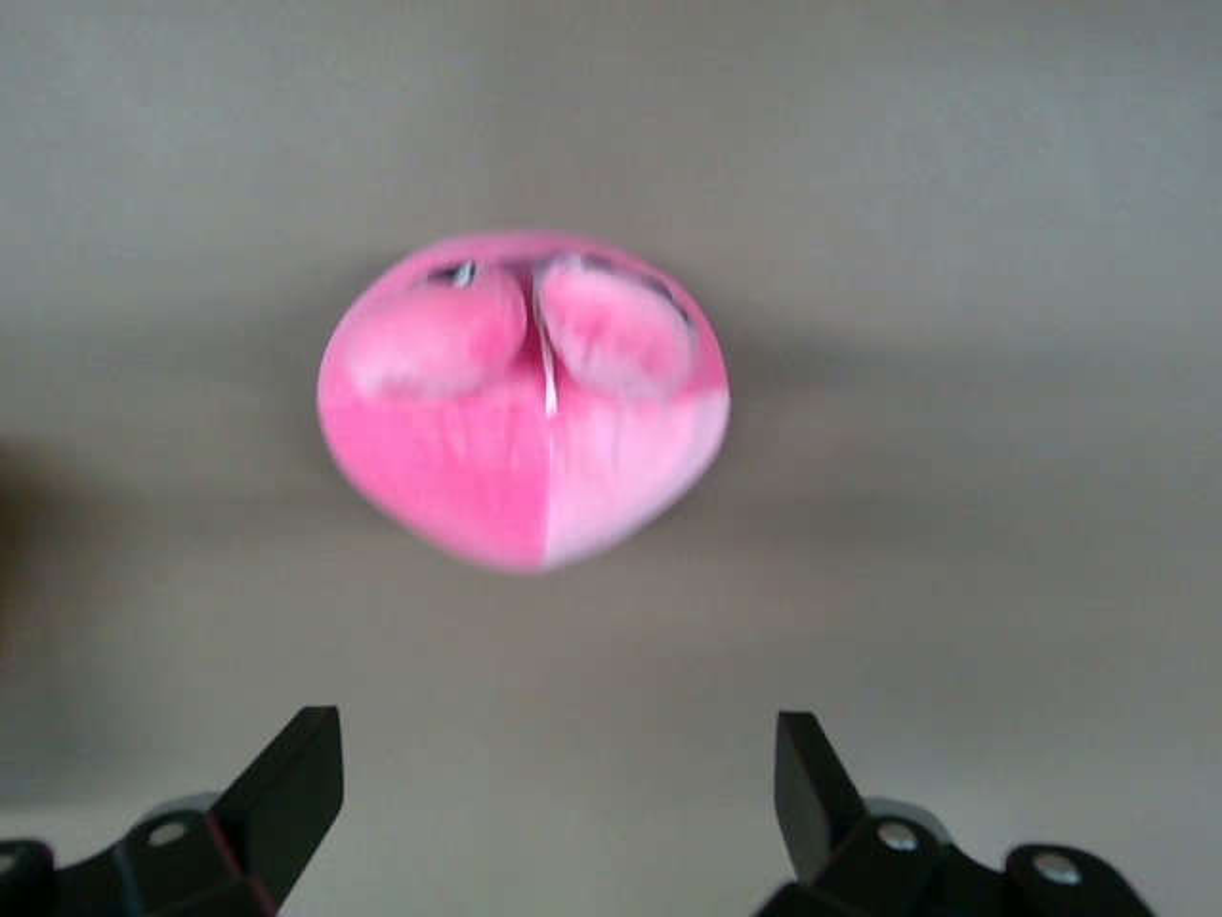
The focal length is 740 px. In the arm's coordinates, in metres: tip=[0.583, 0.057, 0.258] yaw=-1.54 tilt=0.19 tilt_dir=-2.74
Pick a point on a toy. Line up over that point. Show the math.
Toy: at (527, 402)
Where the gripper would land: (561, 520)
Offset right in the picture ~ -0.010 m
Offset up in the picture ~ 0.050 m
Picture right, in the arm's axes = (cos(yaw), sin(yaw)) = (cos(-1.54), sin(-1.54)) = (0.031, -1.000)
Picture up, in the arm's axes = (-sin(yaw), cos(yaw)) = (1.000, 0.031)
Move = offset right * picture right + offset up * picture up = -0.010 * (0.031, -1.000) + 0.050 * (1.000, 0.031) = (0.050, 0.012) m
Goal = tip + move = (0.583, 0.057) + (0.050, 0.012) = (0.633, 0.069) m
Length of the move = sqrt(0.050**2 + 0.012**2) = 0.051 m
Lined up before the move (within 0.02 m)? 0.051 >= 0.02, so no
